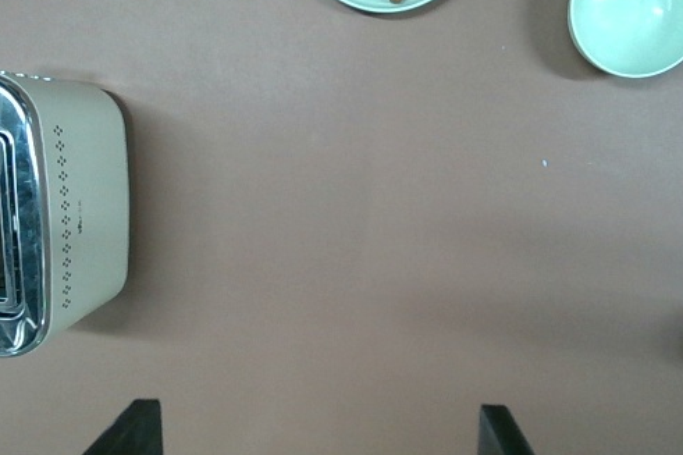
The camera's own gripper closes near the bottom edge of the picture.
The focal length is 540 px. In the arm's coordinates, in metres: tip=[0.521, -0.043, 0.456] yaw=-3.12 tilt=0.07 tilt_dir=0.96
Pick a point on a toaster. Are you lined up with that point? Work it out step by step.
Toaster: at (27, 150)
Where the gripper would land: (363, 225)
Offset right in the picture ≈ -0.269 m
Offset up in the picture ≈ 0.090 m
Picture right, in the arm's axes = (cos(yaw), sin(yaw)) = (cos(-3.12), sin(-3.12)) = (-1.000, -0.022)
Picture up, in the arm's axes = (-sin(yaw), cos(yaw)) = (0.022, -1.000)
Move = offset right · picture right + offset up · picture up = -0.269 · (-1.000, -0.022) + 0.090 · (0.022, -1.000) = (0.271, -0.084) m
New position = tip + move = (0.521, -0.043) + (0.271, -0.084) = (0.792, -0.127) m
Distance to move = √(0.271² + (-0.084)²) = 0.284 m
Lined up (within 0.02 m)? 0.284 ≥ 0.02, so no
